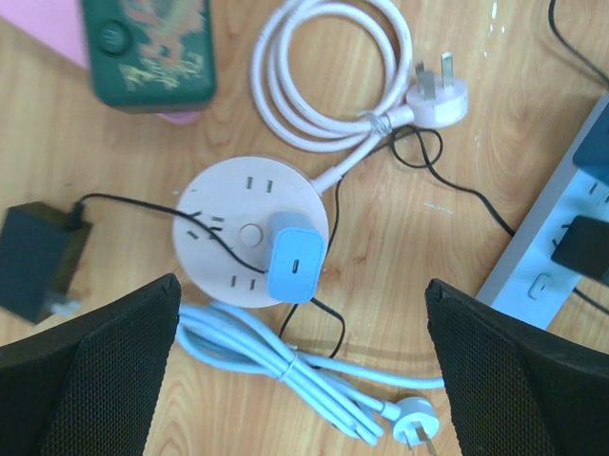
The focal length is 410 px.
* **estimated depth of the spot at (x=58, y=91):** 27 centimetres
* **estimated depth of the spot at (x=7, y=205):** 29 centimetres
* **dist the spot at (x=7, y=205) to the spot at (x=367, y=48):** 27 centimetres
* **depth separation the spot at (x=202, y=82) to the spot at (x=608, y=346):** 12 centimetres
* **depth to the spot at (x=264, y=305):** 28 centimetres
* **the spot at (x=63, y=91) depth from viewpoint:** 27 centimetres
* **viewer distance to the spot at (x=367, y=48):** 27 centimetres
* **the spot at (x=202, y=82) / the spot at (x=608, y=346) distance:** 35 centimetres
